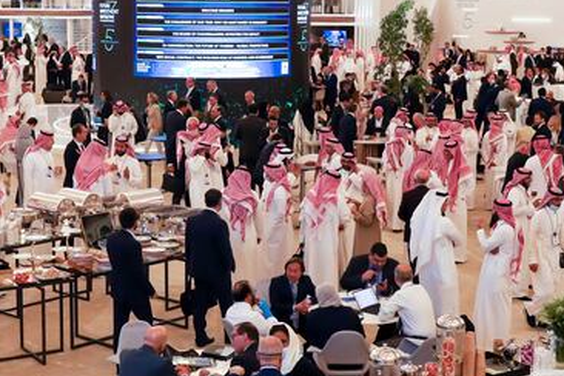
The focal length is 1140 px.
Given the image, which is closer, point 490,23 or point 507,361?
point 507,361

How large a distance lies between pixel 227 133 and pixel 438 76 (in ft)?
16.7

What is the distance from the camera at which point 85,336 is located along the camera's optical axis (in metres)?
8.97

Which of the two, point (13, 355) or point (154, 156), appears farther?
point (154, 156)

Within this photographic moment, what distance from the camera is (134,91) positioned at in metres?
17.9

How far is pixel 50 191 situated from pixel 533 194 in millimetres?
4916

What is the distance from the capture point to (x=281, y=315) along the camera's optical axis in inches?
297

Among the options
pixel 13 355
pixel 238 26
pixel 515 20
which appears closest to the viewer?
pixel 13 355

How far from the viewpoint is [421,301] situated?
7.12 m

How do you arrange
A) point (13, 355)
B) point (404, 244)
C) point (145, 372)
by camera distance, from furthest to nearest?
1. point (404, 244)
2. point (13, 355)
3. point (145, 372)

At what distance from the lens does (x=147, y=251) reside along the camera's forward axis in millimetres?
8965

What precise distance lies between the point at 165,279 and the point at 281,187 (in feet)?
4.33

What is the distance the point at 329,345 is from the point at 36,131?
7.09 metres

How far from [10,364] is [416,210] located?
3.35 meters

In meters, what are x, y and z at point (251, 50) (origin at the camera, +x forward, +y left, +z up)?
(17.91, 0.48, 2.18)

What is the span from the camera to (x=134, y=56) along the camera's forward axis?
1778 centimetres

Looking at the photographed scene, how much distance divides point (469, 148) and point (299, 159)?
1996 mm

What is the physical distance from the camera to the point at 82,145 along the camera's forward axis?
39.2 ft

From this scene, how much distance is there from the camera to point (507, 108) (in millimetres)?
16390

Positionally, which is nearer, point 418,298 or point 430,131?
point 418,298

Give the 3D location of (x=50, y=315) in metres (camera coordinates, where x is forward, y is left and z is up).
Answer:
(9.56, 1.96, -1.08)

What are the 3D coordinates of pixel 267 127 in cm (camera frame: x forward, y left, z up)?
(1375, 18, 74)

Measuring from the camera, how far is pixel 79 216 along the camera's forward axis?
9661 millimetres
